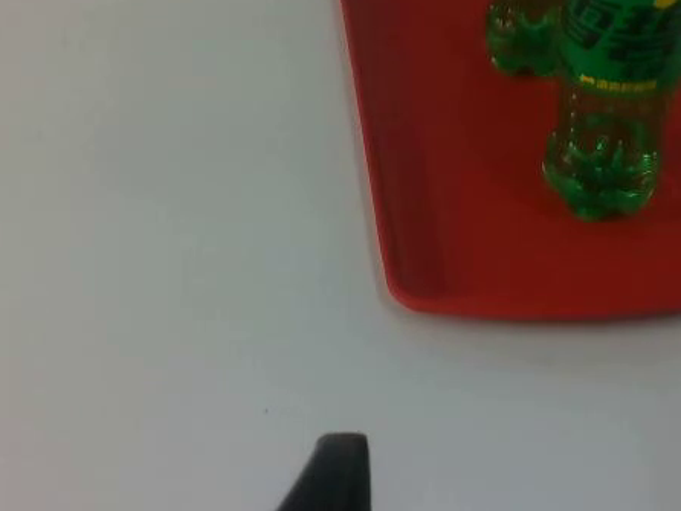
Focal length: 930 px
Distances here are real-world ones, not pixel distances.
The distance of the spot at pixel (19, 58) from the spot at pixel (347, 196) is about 25.2 centimetres.
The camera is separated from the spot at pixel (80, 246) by 52.1 centimetres.
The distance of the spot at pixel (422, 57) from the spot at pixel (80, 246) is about 24.2 centimetres.
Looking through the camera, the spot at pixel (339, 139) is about 55.9 centimetres away.
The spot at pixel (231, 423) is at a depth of 44.5 centimetres.
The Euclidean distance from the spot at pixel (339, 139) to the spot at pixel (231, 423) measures 19.4 centimetres.
